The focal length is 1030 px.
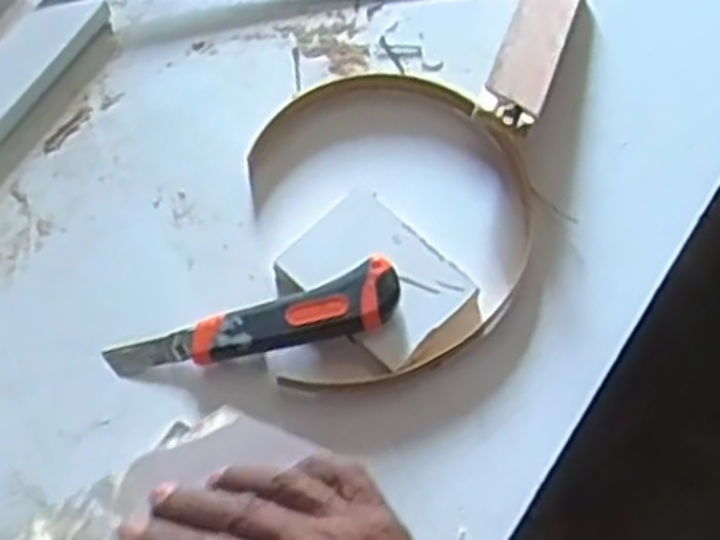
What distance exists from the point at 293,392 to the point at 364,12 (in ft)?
1.014

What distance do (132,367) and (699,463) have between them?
39.30 inches

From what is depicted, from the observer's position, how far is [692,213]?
2.353 feet

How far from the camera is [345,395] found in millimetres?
654

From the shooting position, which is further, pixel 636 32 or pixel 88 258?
pixel 636 32

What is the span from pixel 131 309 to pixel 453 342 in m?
0.213

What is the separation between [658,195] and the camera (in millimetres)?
732

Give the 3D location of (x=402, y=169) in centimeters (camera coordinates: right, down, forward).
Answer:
(2.9, -6.9, 71.0)

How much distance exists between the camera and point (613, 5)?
0.795 m

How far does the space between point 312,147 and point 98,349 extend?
200mm

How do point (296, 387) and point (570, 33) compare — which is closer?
point (296, 387)

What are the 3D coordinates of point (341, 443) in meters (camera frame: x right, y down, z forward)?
(-0.012, 0.108, 0.640)

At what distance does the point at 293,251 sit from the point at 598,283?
20.6cm

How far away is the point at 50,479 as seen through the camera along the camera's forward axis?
0.634 metres

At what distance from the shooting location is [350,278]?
0.655m

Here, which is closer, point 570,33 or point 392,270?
point 392,270

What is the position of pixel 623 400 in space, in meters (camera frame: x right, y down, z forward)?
(0.369, 0.183, 1.439)

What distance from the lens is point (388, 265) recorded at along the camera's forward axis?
652 mm

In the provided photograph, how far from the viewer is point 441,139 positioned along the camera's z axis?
0.721 meters

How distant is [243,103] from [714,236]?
3.276ft

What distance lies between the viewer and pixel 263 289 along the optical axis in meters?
0.687
